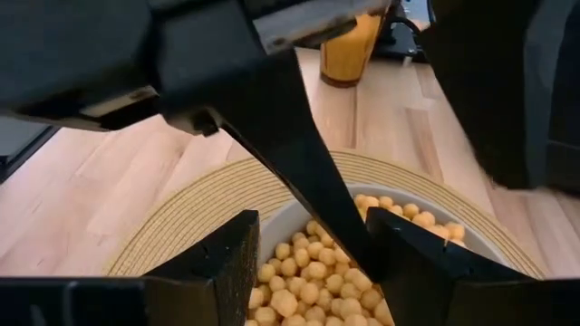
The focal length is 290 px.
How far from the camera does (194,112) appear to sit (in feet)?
0.208

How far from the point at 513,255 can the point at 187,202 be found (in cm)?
29.3

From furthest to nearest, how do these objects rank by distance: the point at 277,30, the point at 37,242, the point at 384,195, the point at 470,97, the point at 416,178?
the point at 416,178
the point at 37,242
the point at 384,195
the point at 470,97
the point at 277,30

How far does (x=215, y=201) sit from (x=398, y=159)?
202mm

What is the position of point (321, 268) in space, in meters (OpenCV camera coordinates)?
(0.021, 0.062, 0.174)

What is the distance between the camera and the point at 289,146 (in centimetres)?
7.5

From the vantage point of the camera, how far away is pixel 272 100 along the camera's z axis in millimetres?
66

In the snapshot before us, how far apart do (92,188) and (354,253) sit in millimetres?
282

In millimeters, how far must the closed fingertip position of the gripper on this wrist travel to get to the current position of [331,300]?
78

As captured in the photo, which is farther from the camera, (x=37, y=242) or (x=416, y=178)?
(x=416, y=178)

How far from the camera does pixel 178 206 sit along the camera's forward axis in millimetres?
271

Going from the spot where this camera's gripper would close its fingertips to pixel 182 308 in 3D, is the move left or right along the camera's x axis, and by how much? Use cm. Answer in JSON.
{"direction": "left", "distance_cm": 2.7}

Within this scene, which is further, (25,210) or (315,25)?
(25,210)

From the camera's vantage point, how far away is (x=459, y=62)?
10.5 centimetres

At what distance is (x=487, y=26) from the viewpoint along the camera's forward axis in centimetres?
9.2

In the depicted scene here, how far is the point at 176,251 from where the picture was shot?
24.0 cm

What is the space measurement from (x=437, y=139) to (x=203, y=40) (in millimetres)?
356

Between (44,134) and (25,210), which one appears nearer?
(25,210)

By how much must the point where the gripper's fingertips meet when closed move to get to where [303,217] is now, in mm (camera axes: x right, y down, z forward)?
(1, 19, 100)

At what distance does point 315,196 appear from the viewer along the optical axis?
80 millimetres

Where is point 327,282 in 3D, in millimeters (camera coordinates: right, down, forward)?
(23, 68, 168)

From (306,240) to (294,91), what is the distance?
147 millimetres

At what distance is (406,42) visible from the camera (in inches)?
18.77

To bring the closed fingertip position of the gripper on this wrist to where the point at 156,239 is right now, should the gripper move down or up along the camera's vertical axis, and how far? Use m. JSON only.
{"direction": "down", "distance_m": 0.045}

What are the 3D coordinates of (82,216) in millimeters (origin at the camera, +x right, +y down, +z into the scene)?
(-182, 46, 259)

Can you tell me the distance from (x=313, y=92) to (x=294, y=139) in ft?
1.137

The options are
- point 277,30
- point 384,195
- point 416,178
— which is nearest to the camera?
point 277,30
